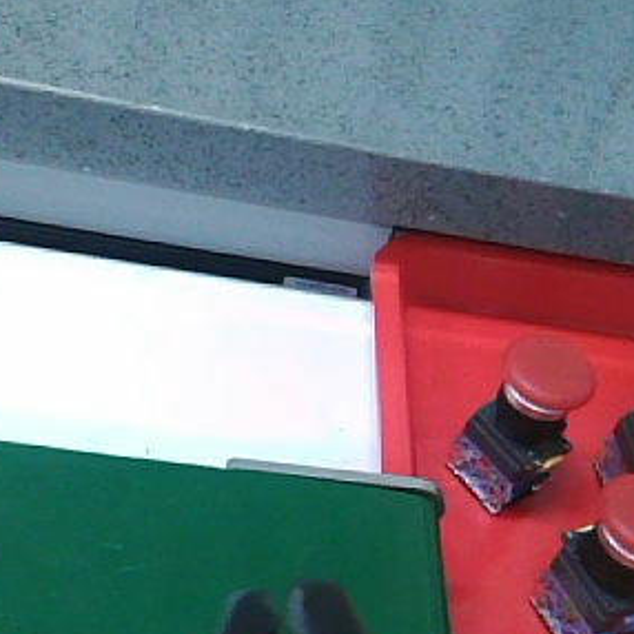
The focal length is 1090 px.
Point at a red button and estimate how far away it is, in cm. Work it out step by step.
Location: (548, 373)
Opposite edges: (515, 341), (582, 402)
Apparent span = sqrt((582 - 515)^2 + (402 - 341)^2) = 91 px
Real span: about 3.5 cm
Depth = focal length * real span / apparent span = 1090 * 3.5 / 91 = 41.9 cm
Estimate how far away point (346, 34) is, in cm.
54.6
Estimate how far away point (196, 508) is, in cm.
36.6
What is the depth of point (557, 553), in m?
0.47
